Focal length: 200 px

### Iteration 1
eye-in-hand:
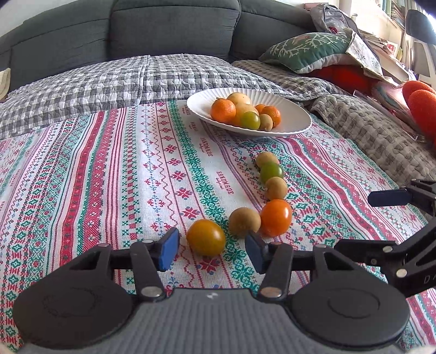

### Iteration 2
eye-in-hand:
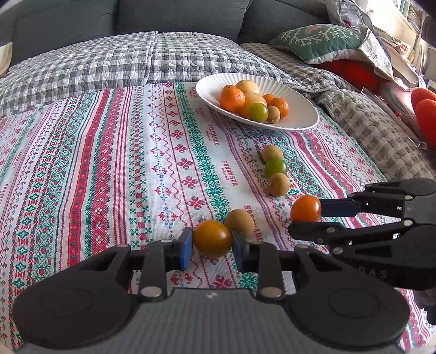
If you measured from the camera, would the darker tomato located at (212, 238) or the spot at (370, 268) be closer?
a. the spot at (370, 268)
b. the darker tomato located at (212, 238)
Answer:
a. the spot at (370, 268)
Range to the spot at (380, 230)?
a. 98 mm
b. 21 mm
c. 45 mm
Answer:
a. 98 mm
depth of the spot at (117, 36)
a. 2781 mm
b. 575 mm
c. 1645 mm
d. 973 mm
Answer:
b. 575 mm
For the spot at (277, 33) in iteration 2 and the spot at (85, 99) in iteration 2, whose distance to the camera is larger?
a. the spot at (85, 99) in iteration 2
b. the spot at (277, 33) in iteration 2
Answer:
b. the spot at (277, 33) in iteration 2
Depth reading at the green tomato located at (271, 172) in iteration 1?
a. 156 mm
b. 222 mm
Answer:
b. 222 mm
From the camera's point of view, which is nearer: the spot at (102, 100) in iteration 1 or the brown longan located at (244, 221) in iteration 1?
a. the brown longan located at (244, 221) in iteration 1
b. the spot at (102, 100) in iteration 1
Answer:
a. the brown longan located at (244, 221) in iteration 1
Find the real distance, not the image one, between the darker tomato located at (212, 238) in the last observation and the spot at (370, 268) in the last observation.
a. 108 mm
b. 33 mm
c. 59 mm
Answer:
a. 108 mm
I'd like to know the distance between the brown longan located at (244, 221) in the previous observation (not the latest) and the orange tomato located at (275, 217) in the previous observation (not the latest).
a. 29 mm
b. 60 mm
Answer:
a. 29 mm
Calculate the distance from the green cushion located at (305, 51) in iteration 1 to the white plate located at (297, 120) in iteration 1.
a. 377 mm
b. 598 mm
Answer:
a. 377 mm
